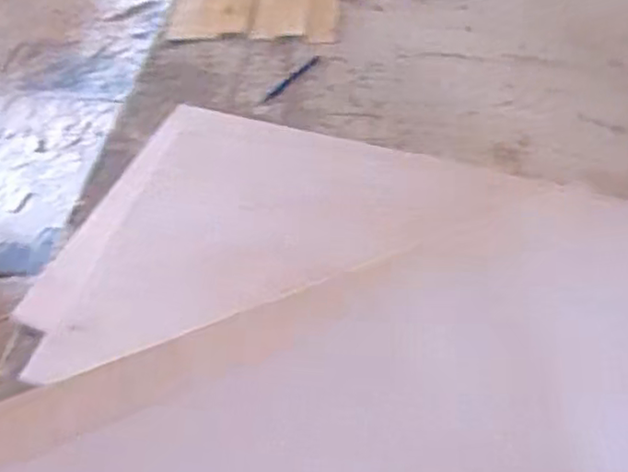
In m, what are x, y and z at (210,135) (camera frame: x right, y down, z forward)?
(-0.153, -0.149, 0.927)

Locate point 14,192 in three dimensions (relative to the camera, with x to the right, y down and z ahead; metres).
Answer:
(-0.989, -0.144, 2.065)

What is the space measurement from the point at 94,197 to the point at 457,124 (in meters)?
0.54

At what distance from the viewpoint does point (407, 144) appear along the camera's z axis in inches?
36.81

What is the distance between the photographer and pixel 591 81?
101.0 centimetres

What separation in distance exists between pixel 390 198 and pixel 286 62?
1.318 feet

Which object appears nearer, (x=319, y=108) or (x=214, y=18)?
(x=319, y=108)

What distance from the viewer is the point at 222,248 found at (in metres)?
0.79

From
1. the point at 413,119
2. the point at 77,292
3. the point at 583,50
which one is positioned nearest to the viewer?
the point at 77,292

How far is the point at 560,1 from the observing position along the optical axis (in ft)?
3.88

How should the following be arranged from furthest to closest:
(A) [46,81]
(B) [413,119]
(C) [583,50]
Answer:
(A) [46,81]
(C) [583,50]
(B) [413,119]

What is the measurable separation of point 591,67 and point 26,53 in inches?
86.62

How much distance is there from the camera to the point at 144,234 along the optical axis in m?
0.81

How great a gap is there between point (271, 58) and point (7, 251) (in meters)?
1.32

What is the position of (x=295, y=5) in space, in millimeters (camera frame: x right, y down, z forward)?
(-35, -432, 1172)

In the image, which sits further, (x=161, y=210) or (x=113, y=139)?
(x=113, y=139)

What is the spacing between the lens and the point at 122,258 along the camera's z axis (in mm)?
789

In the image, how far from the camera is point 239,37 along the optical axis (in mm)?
1090

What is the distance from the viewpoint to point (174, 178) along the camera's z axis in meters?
0.87

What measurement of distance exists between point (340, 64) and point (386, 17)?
0.19m

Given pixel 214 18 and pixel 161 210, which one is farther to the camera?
pixel 214 18

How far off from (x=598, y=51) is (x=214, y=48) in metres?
0.67

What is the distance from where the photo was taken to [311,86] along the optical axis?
1023mm
